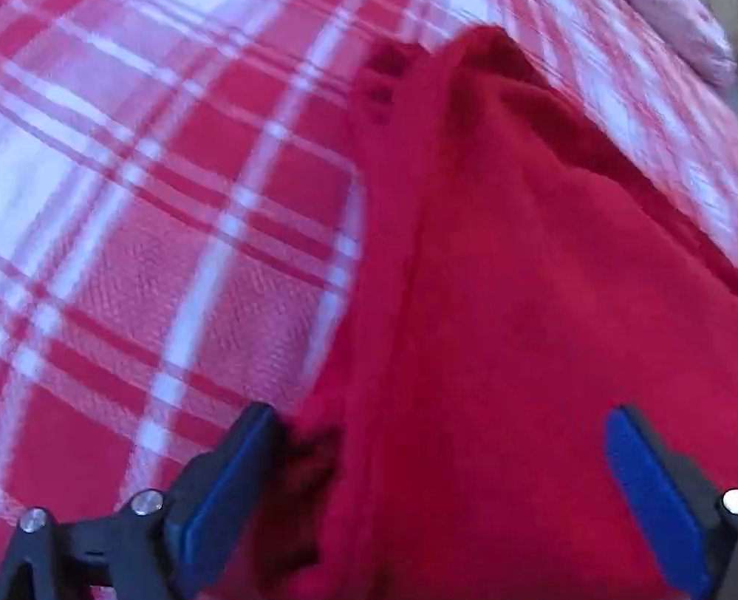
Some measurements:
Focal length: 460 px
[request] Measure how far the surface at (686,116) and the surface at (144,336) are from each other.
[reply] 60.5 cm
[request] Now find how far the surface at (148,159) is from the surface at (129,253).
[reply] 3.1 cm
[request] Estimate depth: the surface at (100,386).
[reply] 8.9 cm
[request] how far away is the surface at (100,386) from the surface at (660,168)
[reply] 36.0 cm
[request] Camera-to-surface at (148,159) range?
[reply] 11.8 cm
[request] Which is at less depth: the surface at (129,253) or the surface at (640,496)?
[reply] the surface at (640,496)
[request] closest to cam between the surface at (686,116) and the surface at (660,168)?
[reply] the surface at (660,168)
